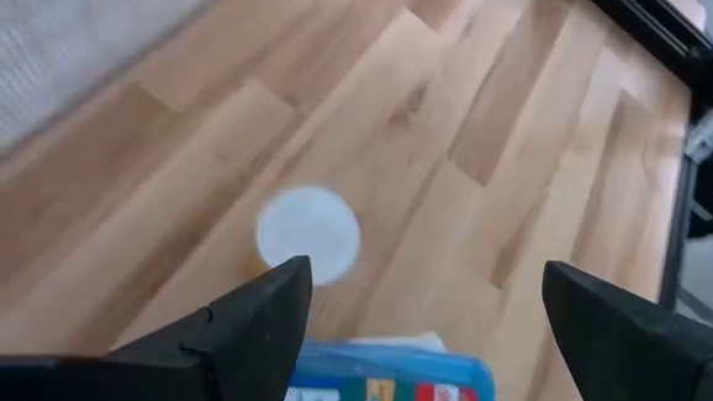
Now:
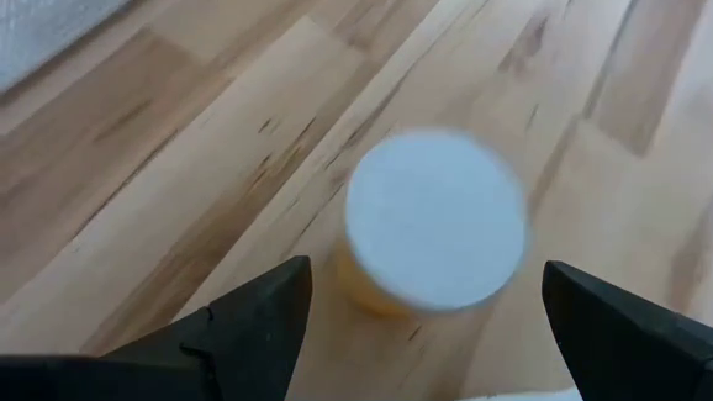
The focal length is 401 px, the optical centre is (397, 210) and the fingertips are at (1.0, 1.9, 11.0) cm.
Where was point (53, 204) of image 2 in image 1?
[69, 215]
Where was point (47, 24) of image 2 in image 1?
[63, 78]
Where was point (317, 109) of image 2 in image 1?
[261, 146]
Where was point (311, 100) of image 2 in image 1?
[256, 140]
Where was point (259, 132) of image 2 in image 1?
[219, 162]
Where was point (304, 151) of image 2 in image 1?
[251, 175]
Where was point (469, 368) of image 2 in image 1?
[361, 316]
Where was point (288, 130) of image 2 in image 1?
[239, 160]
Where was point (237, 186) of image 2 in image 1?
[202, 199]
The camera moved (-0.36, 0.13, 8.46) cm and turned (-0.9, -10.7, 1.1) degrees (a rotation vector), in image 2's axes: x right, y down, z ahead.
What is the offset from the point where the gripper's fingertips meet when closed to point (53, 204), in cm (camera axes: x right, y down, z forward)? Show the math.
Same point in image 1: (69, 215)
Lens distortion: small
Without the rotation = (69, 215) rotated by (0.9, 10.7, -1.1) degrees = (179, 213)
Shift in x = 179 - 53 = 126 px
Pixels from centre = 179 - 397 = -218 px
Depth = (focal length * move right - pixels from centre * move ahead) / shift = (401 * (-0.36) - (-218) * 8.46) / 126 = (-144.36 - (-1844.28)) / 126 = 1699.92 / 126 = 13.5 cm
Right of the camera ~ -11.8 cm
Down from the camera ~ -0.2 cm
Offset = (right, down, depth) - fingertips = (-11.8, -0.2, 13.5) - (1.0, 1.9, 11.0) = (-12.8, -2.1, 2.5) cm
If I closed now, would that point be between the fingertips? no
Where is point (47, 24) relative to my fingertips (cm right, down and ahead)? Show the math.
Same point in image 1: (63, 78)
Lens distortion: small
Without the rotation = (63, 78) rotated by (0.9, 10.7, -1.1) degrees = (171, 93)
Shift in x = 171 - 47 = 124 px
Pixels from centre = 171 - 397 = -226 px
Depth = (focal length * move right - pixels from centre * move ahead) / shift = (401 * (-0.36) - (-226) * 8.46) / 124 = (-144.36 - (-1911.96)) / 124 = 1767.6 / 124 = 14.3 cm
Right of the camera = (x - centre x) * depth / focal length = (47 - 397) * 14.3 / 401 = -12.5 cm
Down from the camera = (y - centre y) * depth / focal length = (24 - 210) * 14.3 / 401 = -6.6 cm
Offset = (right, down, depth) - fingertips = (-12.5, -6.6, 14.3) - (1.0, 1.9, 11.0) = (-13.5, -8.5, 3.3) cm
If I closed now, would that point be between the fingertips? no
